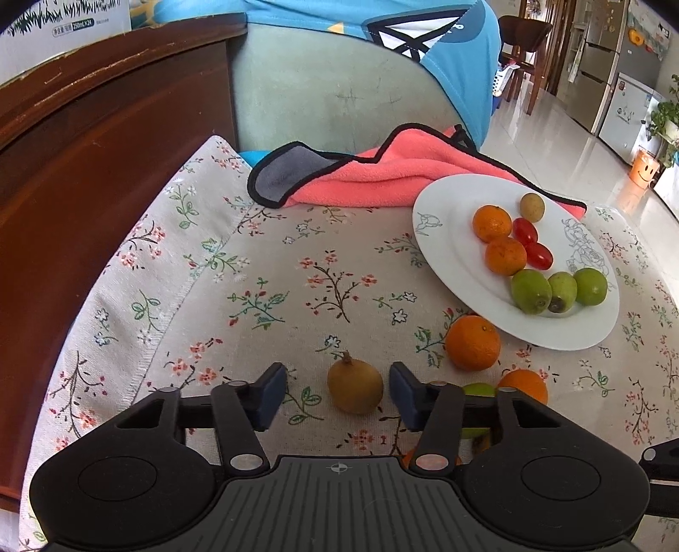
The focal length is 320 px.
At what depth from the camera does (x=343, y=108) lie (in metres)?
0.33

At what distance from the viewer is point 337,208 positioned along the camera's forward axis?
0.894 feet

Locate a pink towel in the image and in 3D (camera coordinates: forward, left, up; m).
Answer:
[381, 174], at (0.263, -0.036, 0.105)

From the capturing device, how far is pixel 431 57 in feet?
0.85

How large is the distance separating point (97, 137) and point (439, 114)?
13.26 inches

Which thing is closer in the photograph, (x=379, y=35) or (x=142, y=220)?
(x=142, y=220)

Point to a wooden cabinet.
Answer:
(85,148)

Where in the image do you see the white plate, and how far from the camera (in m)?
(458, 276), 0.207 m

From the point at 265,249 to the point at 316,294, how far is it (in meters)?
0.06

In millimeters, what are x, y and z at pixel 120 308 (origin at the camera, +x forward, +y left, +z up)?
(165, 139, -9)

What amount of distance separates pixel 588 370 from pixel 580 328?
0.03 m

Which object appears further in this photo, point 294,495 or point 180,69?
point 180,69

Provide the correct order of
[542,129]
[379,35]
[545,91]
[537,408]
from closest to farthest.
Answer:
1. [537,408]
2. [379,35]
3. [542,129]
4. [545,91]

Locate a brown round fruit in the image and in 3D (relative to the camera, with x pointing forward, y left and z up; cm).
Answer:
[355, 386], at (14.7, -0.7, -4.4)

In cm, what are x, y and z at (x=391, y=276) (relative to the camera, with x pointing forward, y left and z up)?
(22.0, -3.5, 1.2)

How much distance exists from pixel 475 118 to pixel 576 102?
333.8cm

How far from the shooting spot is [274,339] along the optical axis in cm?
18.3

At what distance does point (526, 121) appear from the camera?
1703 mm

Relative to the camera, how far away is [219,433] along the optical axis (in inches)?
2.81

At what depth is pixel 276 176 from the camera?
0.907 feet

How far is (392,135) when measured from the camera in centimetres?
29.9
